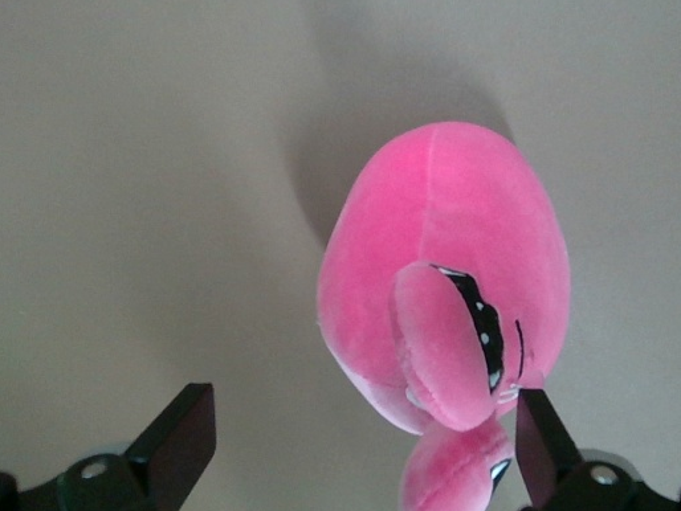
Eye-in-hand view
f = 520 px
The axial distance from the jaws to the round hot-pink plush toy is 2.9 centimetres.
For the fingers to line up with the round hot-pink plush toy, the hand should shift 2.7 centimetres right.
